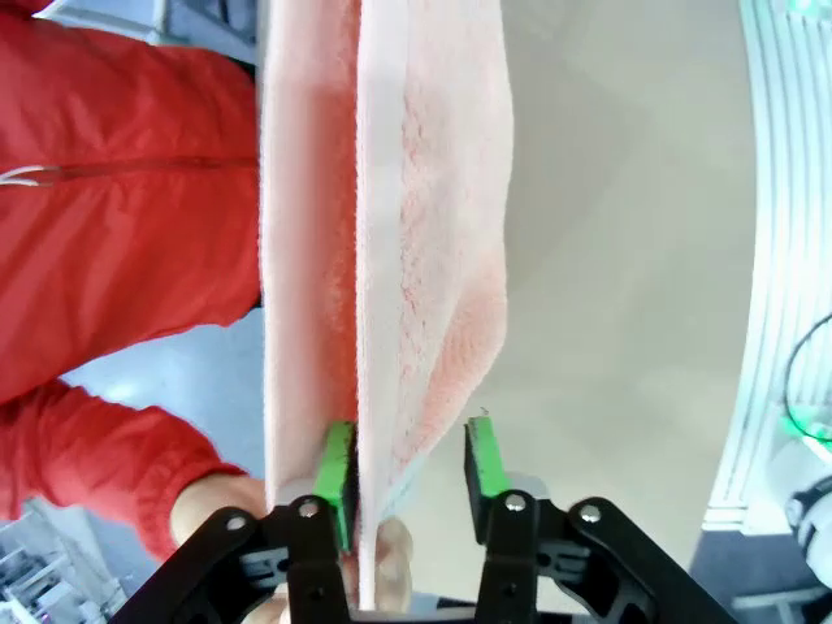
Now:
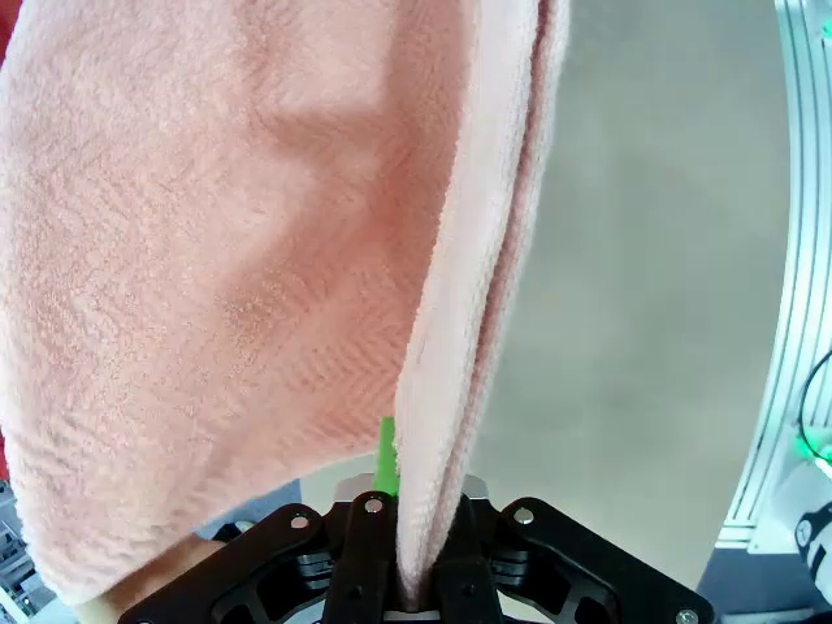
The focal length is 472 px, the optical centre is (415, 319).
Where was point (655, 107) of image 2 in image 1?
[613, 96]
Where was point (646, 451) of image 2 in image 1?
[624, 436]
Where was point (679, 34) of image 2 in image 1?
[634, 22]
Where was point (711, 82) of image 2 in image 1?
[669, 67]
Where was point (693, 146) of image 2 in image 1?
[653, 132]
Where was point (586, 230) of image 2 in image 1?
[550, 222]
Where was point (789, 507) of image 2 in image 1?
[778, 487]
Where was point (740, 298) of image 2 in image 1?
[709, 280]
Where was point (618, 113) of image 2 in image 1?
[575, 105]
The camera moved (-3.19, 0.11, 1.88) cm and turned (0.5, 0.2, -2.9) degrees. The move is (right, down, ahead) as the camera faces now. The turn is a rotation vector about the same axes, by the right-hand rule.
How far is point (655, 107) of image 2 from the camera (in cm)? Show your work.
Same point in image 1: (613, 96)
Lens distortion: too large to triangulate
Depth: about 41.7 cm
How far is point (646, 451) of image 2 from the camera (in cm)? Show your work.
Same point in image 1: (624, 436)
Lens distortion: too large to triangulate
Depth: about 49.5 cm
